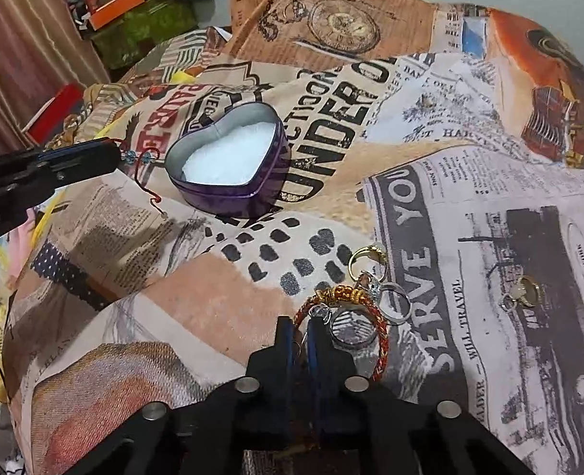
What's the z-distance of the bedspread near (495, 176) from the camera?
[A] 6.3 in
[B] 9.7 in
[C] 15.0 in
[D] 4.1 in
A
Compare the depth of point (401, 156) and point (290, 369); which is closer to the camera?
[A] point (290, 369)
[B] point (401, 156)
A
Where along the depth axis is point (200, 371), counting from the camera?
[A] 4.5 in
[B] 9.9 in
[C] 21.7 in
A
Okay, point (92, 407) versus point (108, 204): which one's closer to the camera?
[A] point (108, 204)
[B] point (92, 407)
B
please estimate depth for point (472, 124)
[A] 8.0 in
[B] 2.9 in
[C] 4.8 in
A
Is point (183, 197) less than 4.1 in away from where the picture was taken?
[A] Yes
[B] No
B
